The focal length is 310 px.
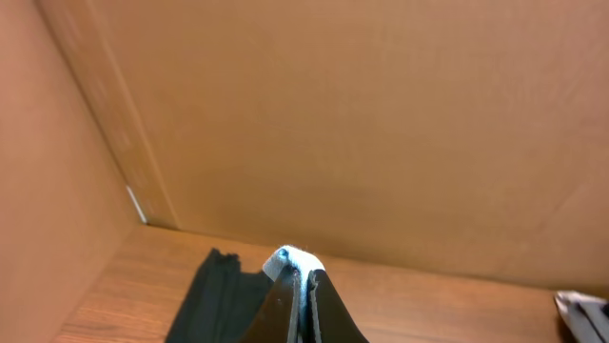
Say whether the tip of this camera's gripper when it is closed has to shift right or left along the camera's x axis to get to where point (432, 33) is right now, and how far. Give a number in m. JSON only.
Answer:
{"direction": "right", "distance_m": 0.166}

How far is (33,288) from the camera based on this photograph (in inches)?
21.31

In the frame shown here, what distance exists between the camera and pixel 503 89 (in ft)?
1.438

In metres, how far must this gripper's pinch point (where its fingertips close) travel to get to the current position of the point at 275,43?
0.403

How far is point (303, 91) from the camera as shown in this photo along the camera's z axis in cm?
48.2

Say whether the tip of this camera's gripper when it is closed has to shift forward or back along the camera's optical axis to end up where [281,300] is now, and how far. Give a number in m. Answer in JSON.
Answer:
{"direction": "back", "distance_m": 0.025}

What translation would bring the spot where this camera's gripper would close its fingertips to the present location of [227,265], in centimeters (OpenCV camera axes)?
(-18.3, 18.6, 63.6)

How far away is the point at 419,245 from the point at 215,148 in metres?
0.495

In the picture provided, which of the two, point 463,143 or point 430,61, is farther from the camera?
point 463,143

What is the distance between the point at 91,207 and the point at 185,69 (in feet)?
1.269

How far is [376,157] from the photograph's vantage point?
55.1cm

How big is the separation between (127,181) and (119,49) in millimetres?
341

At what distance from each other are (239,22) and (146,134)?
1.028 ft

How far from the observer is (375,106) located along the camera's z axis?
0.483 m

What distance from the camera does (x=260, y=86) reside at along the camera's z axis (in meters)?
0.486

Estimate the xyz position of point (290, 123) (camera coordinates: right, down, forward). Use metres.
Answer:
(-0.025, -0.083, 0.526)

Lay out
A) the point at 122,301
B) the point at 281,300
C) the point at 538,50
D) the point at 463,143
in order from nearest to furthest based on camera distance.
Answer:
the point at 281,300 < the point at 538,50 < the point at 463,143 < the point at 122,301

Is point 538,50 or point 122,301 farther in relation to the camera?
point 122,301

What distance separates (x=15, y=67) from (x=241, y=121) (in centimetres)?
33.3

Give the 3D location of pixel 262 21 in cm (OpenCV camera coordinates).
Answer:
(-5.8, -20.3, 41.5)

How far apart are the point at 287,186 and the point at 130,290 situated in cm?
42.5

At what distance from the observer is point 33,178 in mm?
507

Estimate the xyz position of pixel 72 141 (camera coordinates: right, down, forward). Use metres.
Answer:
(-0.433, -0.057, 0.569)

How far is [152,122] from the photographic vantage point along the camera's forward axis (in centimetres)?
57.6

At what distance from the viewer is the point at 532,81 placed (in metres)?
0.427

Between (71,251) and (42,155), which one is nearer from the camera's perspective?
(42,155)

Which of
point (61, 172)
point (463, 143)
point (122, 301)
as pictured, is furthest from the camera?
point (122, 301)
